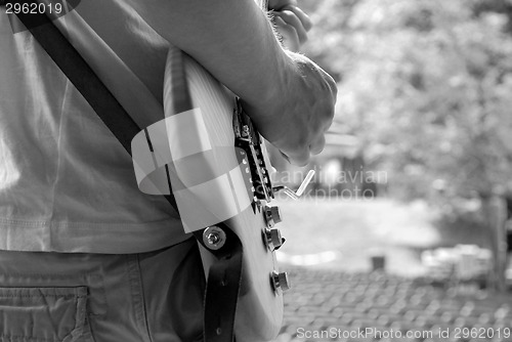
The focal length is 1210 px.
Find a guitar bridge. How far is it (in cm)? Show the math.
Position in the image: (252, 153)
Endpoints: (237, 97), (267, 201)
Size in pixels = √((267 - 237)² + (201 - 97)²) = 108 px
Actual size ≈ 9.5 cm
Distance from the camera = focal length × actual size / size in pixels = 1210 × 9.5 / 108 = 106.4 cm
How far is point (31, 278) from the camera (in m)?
0.995
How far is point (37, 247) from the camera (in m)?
0.982
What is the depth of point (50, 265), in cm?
98.9
